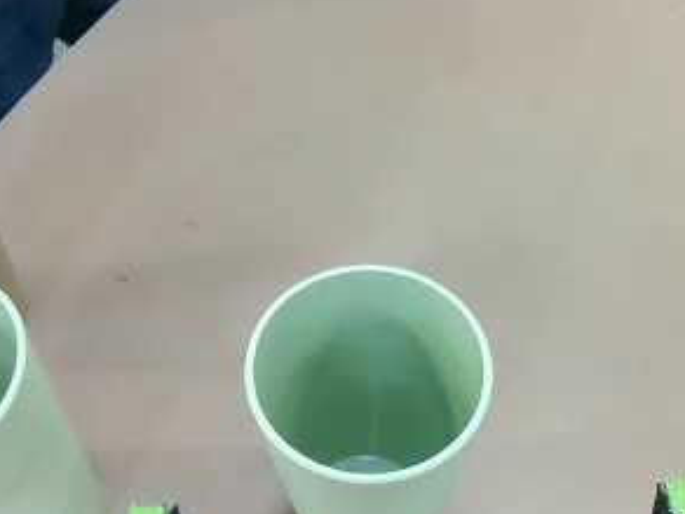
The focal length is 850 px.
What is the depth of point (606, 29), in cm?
64.9
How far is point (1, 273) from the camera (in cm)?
46.8
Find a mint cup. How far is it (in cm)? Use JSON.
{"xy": [369, 362], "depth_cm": 36.1}
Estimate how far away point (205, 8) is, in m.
0.674
